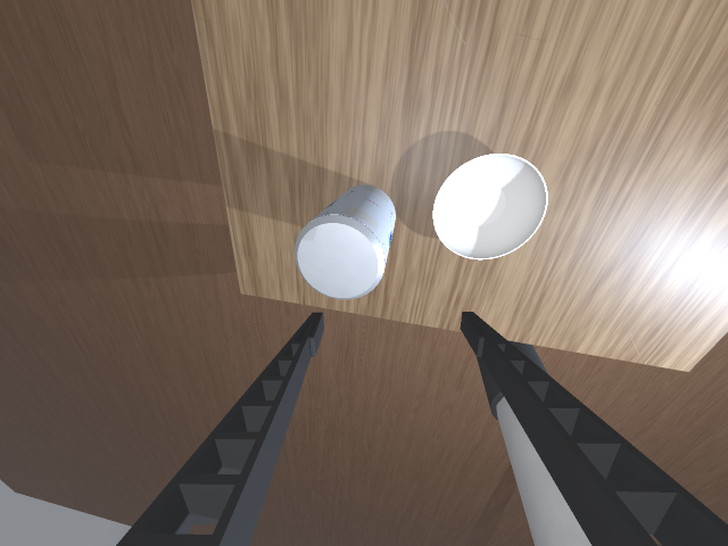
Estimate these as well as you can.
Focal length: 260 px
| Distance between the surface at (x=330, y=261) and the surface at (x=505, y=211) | 19 cm |
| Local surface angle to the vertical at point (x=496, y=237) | 54 deg |
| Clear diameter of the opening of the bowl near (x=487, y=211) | 9 cm |
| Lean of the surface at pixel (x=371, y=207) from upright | 0 deg |
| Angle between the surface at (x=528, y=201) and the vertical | 51 deg |
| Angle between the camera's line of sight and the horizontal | 60 deg |
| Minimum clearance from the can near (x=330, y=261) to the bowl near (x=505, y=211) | 4 cm |
